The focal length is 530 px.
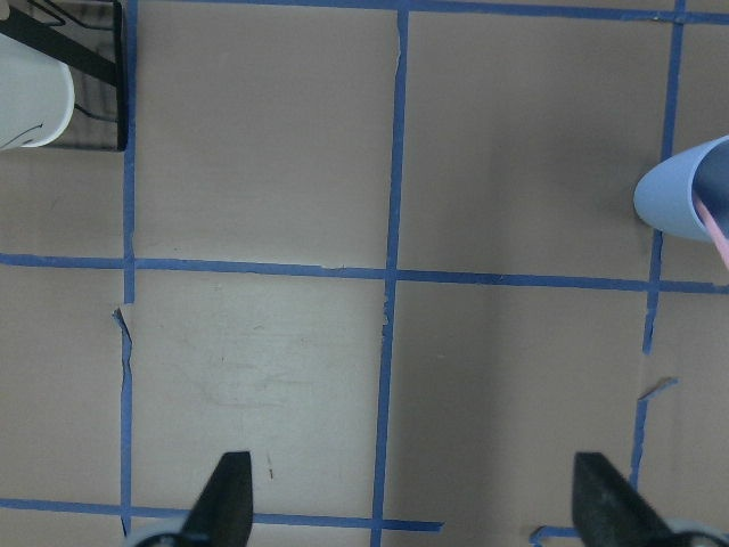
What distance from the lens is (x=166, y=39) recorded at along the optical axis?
46.9 centimetres

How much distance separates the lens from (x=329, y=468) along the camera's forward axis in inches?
19.70

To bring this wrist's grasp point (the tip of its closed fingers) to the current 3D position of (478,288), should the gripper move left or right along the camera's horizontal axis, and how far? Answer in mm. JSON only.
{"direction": "right", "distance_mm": 89}

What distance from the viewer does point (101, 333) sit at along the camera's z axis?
1.613ft

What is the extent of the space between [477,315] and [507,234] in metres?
0.079

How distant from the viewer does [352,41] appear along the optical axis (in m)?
0.467

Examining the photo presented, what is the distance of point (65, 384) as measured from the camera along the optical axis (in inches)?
19.53

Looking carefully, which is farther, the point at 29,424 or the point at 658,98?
the point at 29,424

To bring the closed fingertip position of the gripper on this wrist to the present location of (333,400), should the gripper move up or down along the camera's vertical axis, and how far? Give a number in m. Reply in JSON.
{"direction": "down", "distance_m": 0.062}

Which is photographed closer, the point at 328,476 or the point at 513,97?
the point at 513,97

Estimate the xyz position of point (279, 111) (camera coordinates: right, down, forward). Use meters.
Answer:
(-0.081, -0.145, 0.473)

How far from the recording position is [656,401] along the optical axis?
1.614 ft

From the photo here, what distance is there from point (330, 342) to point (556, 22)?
0.350 m

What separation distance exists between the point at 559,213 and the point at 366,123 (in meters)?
0.193

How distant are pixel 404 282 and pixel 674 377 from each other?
267 millimetres

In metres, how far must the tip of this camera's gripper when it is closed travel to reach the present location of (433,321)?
0.331

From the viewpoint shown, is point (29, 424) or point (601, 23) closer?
point (601, 23)

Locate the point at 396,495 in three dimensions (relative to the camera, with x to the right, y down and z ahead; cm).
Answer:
(2.6, 21.2, 50.2)

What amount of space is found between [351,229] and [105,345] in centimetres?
25.5

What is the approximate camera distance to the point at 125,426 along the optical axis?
19.65 inches

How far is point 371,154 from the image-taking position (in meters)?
0.475

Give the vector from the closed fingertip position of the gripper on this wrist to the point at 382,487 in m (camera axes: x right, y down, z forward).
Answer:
(0.000, 0.146, 0.341)

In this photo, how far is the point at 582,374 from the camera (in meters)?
0.490

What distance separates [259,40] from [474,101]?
0.199m

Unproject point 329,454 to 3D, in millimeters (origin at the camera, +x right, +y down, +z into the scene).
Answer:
(-38, 172, 499)
